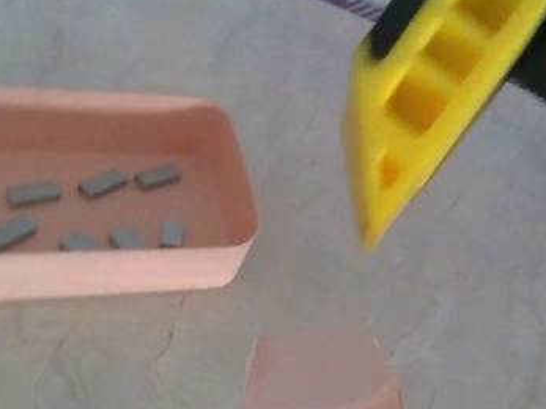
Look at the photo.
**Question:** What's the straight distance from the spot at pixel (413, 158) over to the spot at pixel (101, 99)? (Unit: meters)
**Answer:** 0.31 meters

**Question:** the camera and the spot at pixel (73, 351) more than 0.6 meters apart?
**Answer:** Nope

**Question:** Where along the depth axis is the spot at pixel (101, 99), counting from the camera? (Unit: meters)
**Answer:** 0.40 meters

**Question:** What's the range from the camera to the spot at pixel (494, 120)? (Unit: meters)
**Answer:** 0.57 meters

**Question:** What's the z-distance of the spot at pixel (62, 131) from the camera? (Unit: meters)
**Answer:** 0.40 meters

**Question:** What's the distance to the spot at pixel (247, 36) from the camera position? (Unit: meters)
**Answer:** 0.58 meters

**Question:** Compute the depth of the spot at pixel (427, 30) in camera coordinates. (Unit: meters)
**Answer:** 0.12 meters

